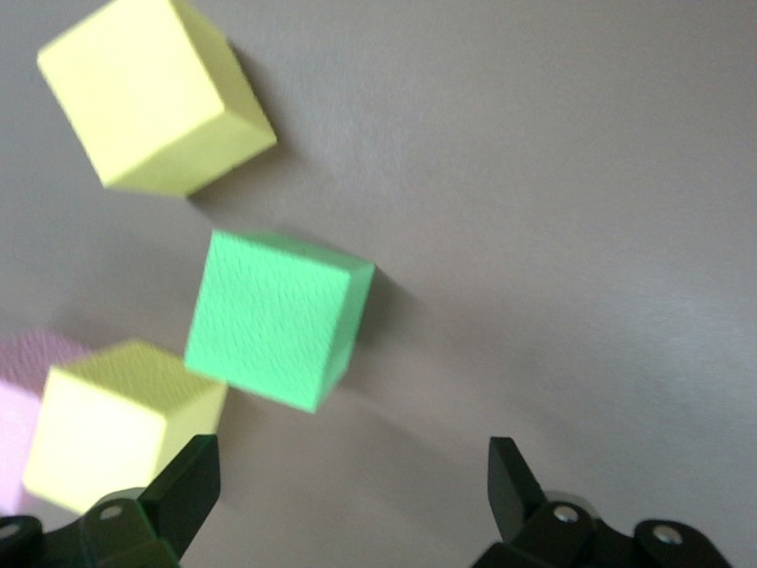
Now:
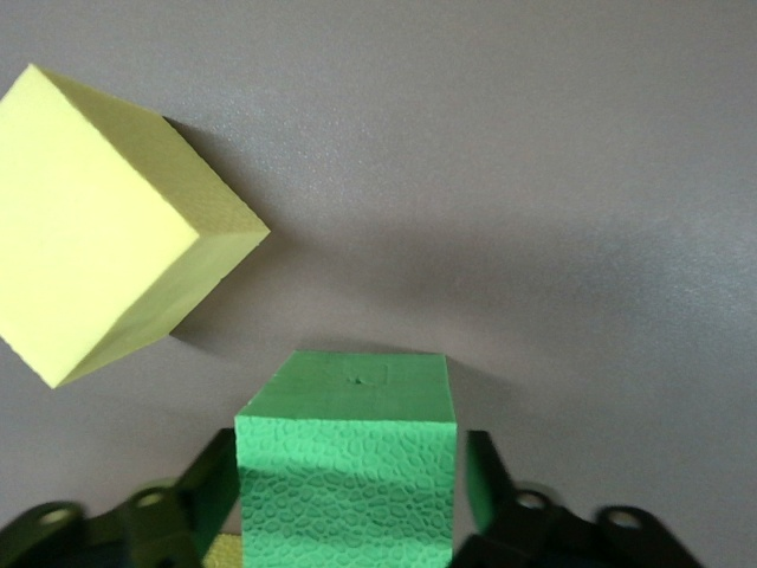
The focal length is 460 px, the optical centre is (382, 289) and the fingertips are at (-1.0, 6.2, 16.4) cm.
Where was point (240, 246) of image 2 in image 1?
[252, 141]
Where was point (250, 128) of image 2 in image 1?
[284, 63]
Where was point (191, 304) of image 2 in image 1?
[207, 173]
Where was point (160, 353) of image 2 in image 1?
[174, 208]
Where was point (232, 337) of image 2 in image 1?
[228, 209]
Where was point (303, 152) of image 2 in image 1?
[316, 90]
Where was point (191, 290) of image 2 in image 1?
[210, 157]
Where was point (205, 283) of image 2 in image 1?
[221, 158]
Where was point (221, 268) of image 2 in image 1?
[235, 152]
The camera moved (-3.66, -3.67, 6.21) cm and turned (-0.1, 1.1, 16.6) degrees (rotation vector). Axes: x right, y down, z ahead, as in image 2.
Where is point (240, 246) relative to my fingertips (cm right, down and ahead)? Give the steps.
In image 1: (252, 141)
Lens distortion: small
Corrected for the turn = (252, 141) rotated by (0.1, -1.1, -16.6) degrees = (205, 184)
Disparity in y = 184 - 246 = -62 px
Pixels from centre = 184 - 289 = -105 px
Depth = (focal length * move down - pixels from centre * move ahead) / disparity = (460 * (-3.67) - (-105) * 6.21) / (-62) = (-1688.2 - (-652.05)) / (-62) = -1036.15 / (-62) = 16.7 cm
Right of the camera = (x - centre x) * depth / focal length = (240 - 382) * 16.7 / 460 = -5.2 cm
Down from the camera = (y - centre y) * depth / focal length = (246 - 289) * 16.7 / 460 = -1.6 cm
Offset = (right, down, depth) - fingertips = (-5.2, -1.6, 16.7) - (-1.0, 6.2, 16.4) = (-4.2, -7.8, 0.3) cm
Between the fingers? no
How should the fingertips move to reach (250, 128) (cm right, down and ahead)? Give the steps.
In image 1: (284, 63)
Lens distortion: small
Corrected for the turn = (284, 63) rotated by (0.1, -1.1, -16.6) degrees = (214, 100)
Disparity in x = 214 - 250 = -36 px
Pixels from centre = 214 - 382 = -168 px
Depth = (focal length * move right - pixels from centre * move ahead) / disparity = (460 * (-3.66) - (-168) * 6.21) / (-36) = (-1683.6 - (-1043.28)) / (-36) = -640.32 / (-36) = 17.8 cm
Right of the camera = (x - centre x) * depth / focal length = (250 - 382) * 17.8 / 460 = -5.1 cm
Down from the camera = (y - centre y) * depth / focal length = (128 - 289) * 17.8 / 460 = -6.2 cm
Offset = (right, down, depth) - fingertips = (-5.1, -6.2, 17.8) - (-1.0, 6.2, 16.4) = (-4.1, -12.4, 1.4) cm
Between the fingers? no
